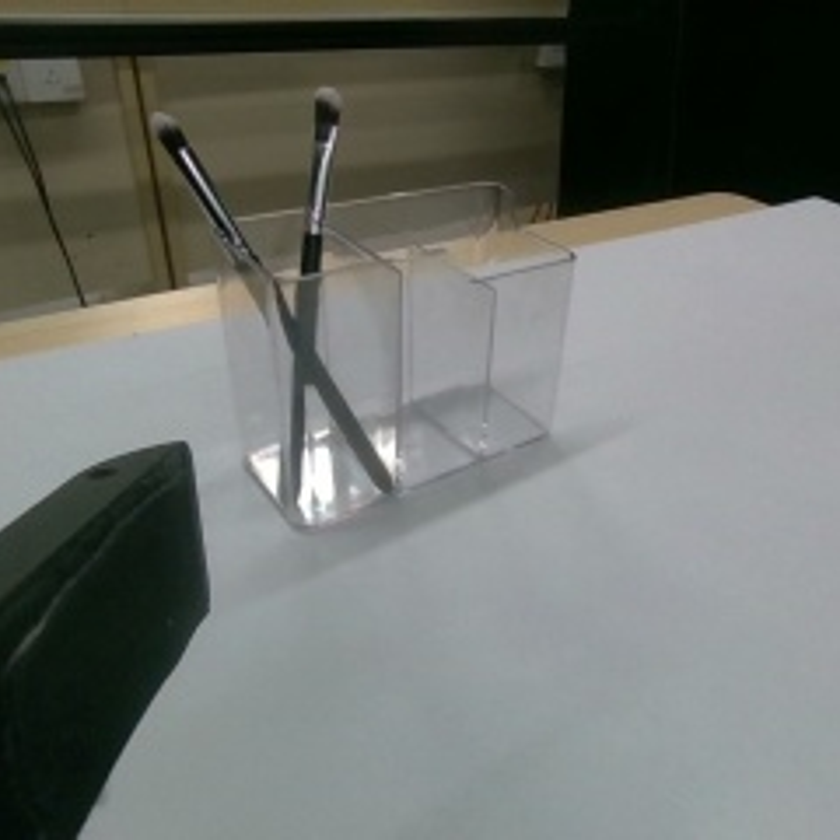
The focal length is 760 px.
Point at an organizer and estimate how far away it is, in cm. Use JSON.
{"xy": [393, 379], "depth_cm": 26.9}
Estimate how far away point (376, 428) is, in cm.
27.6
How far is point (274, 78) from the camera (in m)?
1.420
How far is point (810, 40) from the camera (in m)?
1.185
